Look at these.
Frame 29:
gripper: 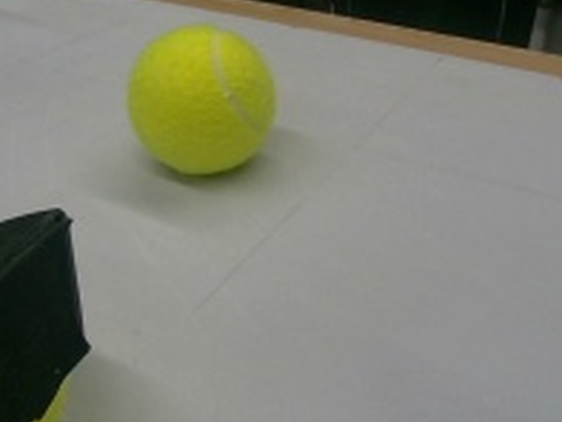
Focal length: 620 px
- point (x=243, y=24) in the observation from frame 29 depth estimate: 47.1 centimeters
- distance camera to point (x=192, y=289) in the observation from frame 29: 22.9 centimeters
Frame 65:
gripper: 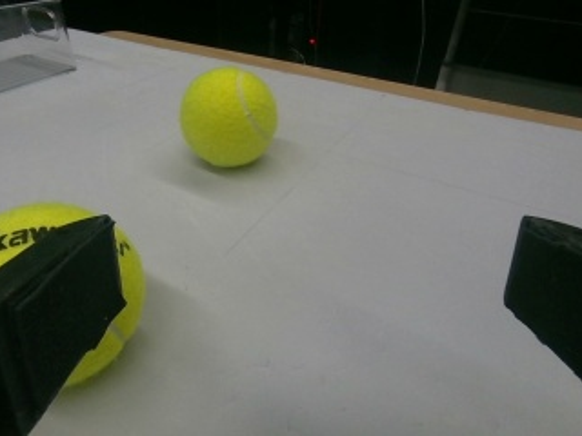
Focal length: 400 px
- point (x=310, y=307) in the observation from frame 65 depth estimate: 18.4 centimeters
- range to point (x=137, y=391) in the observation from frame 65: 14.8 centimeters
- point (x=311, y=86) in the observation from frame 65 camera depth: 41.4 centimeters
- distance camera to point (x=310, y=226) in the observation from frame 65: 23.1 centimeters
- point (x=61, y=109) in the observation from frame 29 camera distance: 35.2 centimeters
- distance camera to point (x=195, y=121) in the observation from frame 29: 25.5 centimeters
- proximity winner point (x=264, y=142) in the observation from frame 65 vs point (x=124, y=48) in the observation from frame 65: point (x=264, y=142) in the observation from frame 65
